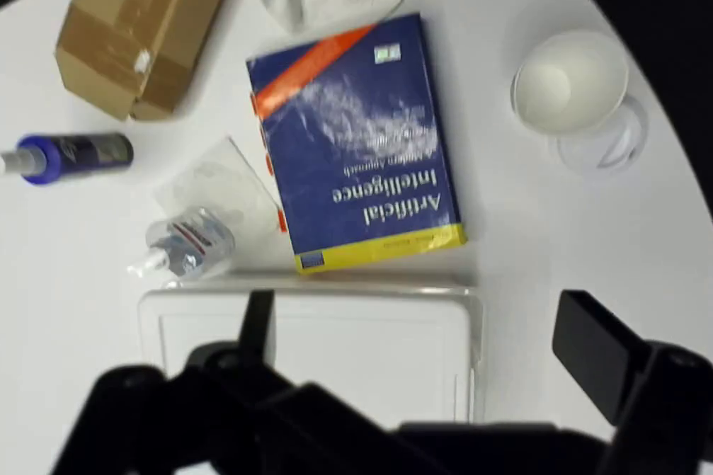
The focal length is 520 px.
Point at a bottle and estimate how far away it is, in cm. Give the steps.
Pixel: (48, 158)
Opposite edges: (58, 135), (59, 178)
Size in pixels = √((59 - 58)² + (178 - 135)²) = 43 px
Real size ≈ 4.4 cm
Distance from the camera = focal length · real size / size in pixels = 520 · 4.4 / 43 = 53.2 cm
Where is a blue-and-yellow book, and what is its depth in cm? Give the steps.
Pixel: (341, 88)
Opposite edges: (332, 37), (377, 259)
Size in pixels = √((377 - 332)² + (259 - 37)²) = 227 px
Real size ≈ 23.3 cm
Distance from the camera = focal length · real size / size in pixels = 520 · 23.3 / 227 = 53.4 cm
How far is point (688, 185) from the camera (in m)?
0.52
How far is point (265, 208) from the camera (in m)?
0.60
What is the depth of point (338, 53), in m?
0.53
